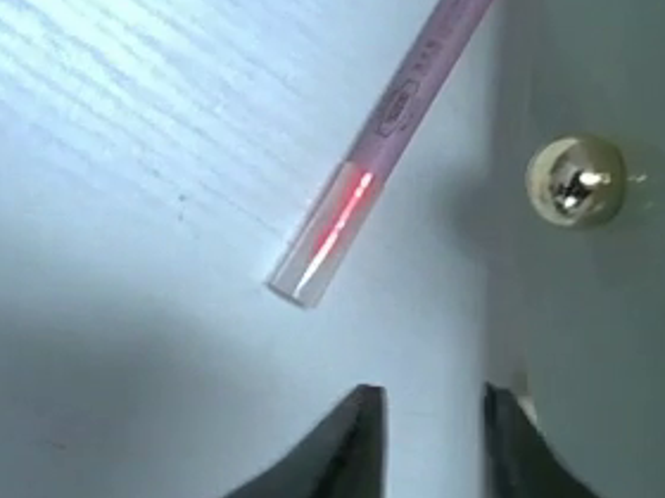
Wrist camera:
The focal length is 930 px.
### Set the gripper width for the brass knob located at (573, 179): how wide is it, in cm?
2.3

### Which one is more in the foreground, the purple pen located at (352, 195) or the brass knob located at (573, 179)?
brass knob

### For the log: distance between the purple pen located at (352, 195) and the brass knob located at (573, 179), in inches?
2.7

